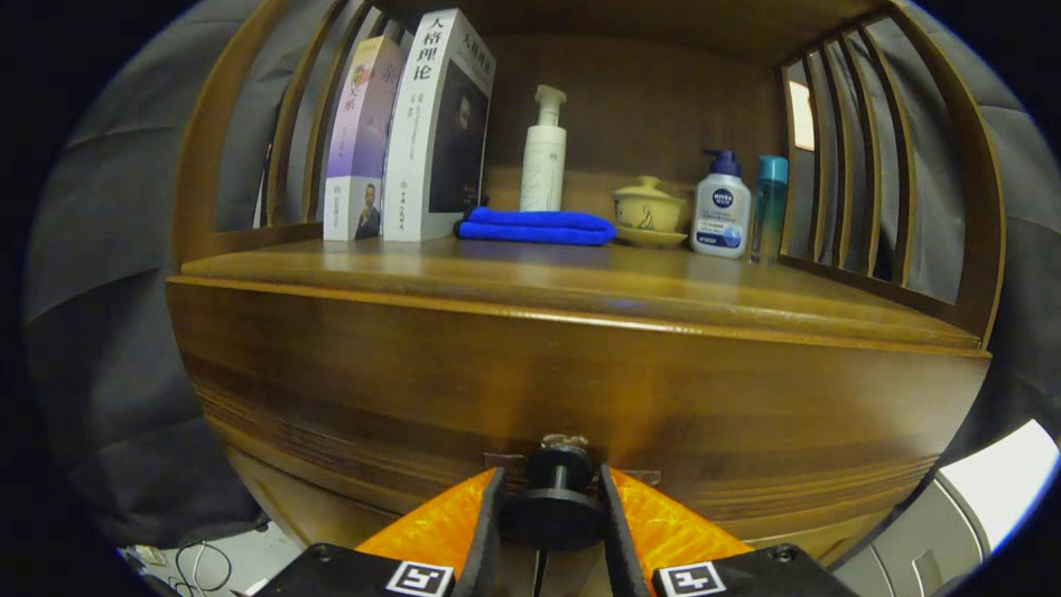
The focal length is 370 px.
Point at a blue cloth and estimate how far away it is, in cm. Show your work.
Location: (503, 226)
Endpoints: (461, 222), (614, 230)
Size in the image = sqrt((614 - 461)^2 + (230 - 222)^2) = 153 px
Actual size: about 13.5 cm
Depth = focal length * actual size / size in the image = 370 * 13.5 / 153 = 32.6 cm
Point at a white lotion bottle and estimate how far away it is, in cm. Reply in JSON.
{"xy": [723, 195], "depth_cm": 33.9}
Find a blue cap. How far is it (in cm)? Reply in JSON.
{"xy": [772, 165], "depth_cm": 30.3}
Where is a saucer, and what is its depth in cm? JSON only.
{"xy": [643, 238], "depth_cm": 34.7}
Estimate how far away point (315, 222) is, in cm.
28.8
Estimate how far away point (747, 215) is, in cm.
34.5
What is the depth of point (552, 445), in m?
0.14
